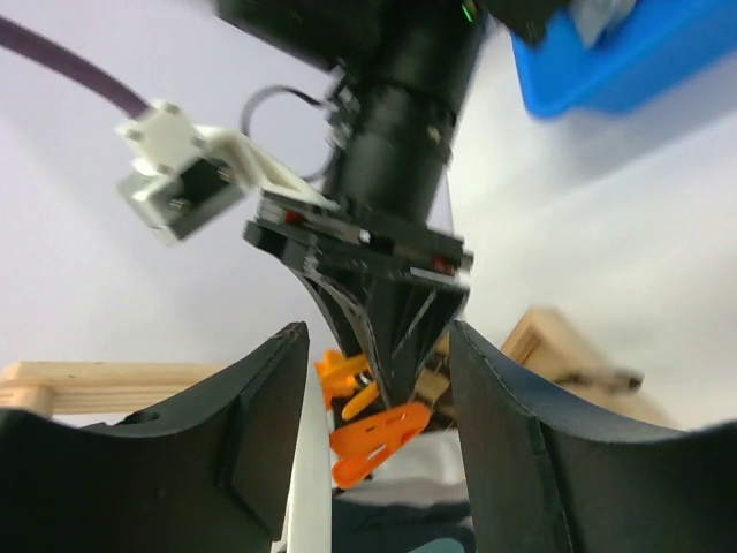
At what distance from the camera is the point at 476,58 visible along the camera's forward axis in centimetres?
21.3

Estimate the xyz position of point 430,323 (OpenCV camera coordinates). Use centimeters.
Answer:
(3.0, 2.5, 24.6)

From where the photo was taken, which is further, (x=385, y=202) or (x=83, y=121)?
(x=83, y=121)

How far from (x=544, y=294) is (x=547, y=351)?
0.086 metres

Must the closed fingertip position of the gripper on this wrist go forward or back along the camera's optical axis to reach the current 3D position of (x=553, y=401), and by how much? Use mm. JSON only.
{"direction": "back", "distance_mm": 66}

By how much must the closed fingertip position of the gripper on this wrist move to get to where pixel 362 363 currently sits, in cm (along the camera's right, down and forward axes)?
(-0.8, 3.1, 11.3)

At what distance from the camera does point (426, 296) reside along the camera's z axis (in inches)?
9.09

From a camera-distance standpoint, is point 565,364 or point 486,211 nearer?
point 565,364

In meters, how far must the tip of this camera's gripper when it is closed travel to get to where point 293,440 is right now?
0.043

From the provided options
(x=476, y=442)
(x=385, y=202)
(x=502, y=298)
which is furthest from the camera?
(x=502, y=298)

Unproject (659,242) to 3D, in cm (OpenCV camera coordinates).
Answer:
(31.8, -3.9, 49.8)

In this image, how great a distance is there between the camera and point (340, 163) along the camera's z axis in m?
0.216

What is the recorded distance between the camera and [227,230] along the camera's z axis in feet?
1.939

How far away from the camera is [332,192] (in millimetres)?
217

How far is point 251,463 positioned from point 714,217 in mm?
531

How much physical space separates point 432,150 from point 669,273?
0.406 meters

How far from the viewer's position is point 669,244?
0.488 metres

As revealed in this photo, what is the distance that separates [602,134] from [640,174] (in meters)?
0.082

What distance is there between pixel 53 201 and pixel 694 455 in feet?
1.986

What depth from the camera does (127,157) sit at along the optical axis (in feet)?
1.797

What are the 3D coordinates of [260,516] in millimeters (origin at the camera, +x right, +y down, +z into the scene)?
(-24, 50, 93)

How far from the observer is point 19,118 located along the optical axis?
19.63 inches

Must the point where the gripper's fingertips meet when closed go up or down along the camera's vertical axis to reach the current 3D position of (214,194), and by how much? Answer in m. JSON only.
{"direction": "up", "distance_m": 0.050}

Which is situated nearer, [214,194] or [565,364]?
[214,194]

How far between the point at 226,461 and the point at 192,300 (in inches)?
20.17

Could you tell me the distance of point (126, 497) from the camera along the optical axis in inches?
2.00

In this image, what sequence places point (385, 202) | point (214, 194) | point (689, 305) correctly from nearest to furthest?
point (214, 194)
point (385, 202)
point (689, 305)
